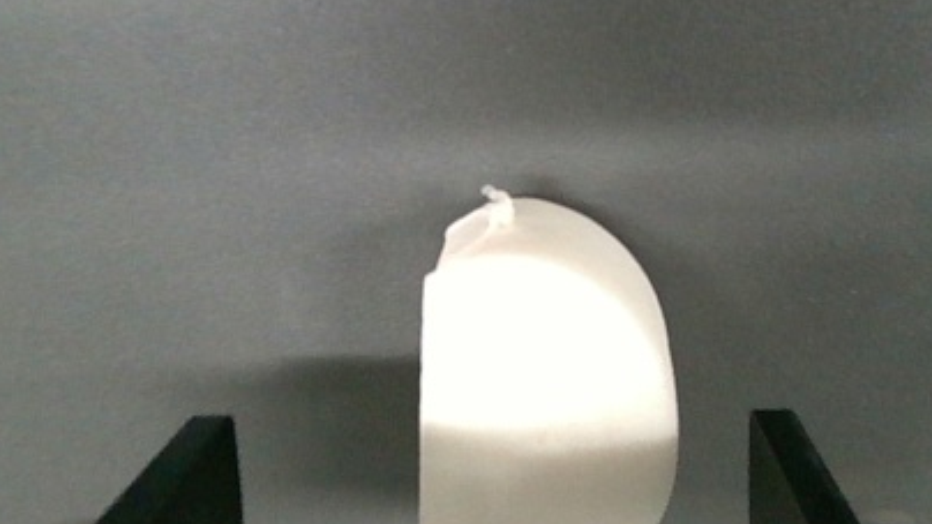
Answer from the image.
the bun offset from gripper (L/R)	0.9 cm right.
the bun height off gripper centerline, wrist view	2.2 cm up.
